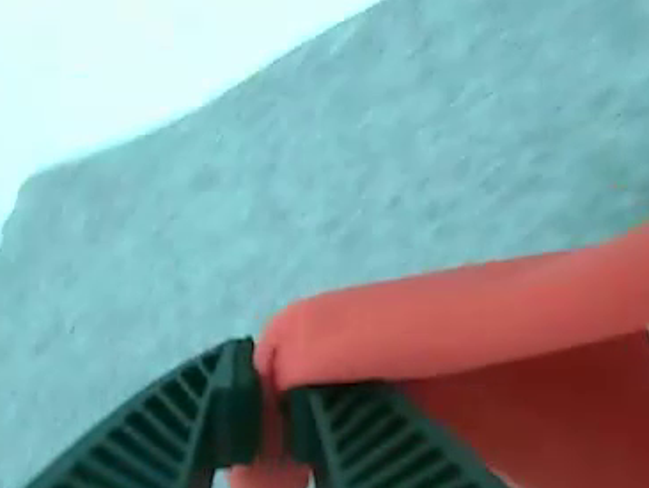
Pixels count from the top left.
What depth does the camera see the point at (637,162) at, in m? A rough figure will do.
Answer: 0.32 m
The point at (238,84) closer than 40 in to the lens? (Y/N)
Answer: Y
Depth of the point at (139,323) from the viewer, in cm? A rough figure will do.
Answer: 46 cm
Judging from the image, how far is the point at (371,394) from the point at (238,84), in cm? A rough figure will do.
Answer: 39 cm
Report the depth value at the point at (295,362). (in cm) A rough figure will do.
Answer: 12 cm
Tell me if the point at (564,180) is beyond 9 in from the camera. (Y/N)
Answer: Y
